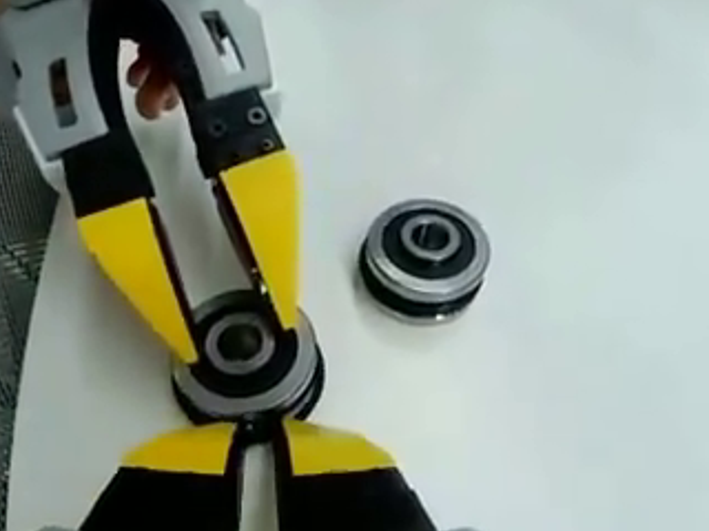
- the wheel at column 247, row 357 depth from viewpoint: 4.9 in
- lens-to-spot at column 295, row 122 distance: 9.0 in
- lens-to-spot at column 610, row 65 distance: 11.4 in
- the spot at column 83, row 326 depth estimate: 5.8 in
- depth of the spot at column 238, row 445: 4.1 in
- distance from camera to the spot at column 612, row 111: 9.7 in
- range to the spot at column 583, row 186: 7.9 in
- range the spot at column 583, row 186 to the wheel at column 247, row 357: 6.6 in
